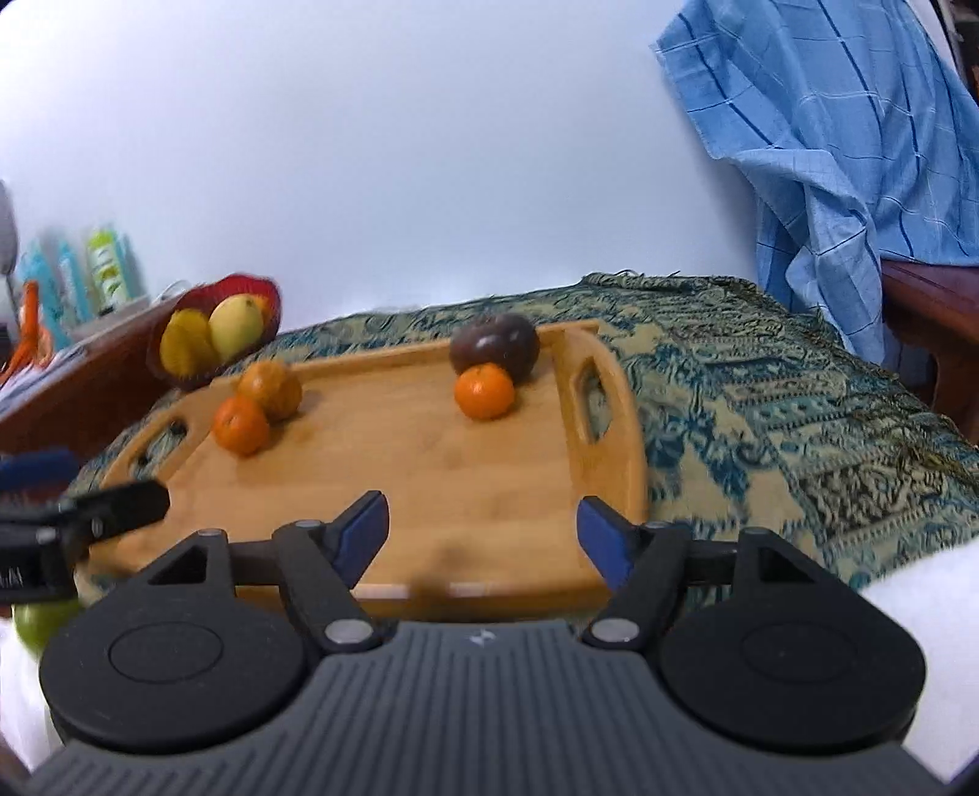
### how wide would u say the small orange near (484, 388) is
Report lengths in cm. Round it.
4 centimetres

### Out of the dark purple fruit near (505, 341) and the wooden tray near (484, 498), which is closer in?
The wooden tray

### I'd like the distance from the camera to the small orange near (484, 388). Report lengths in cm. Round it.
28 centimetres

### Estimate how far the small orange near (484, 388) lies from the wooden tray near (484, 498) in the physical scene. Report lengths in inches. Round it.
3 inches

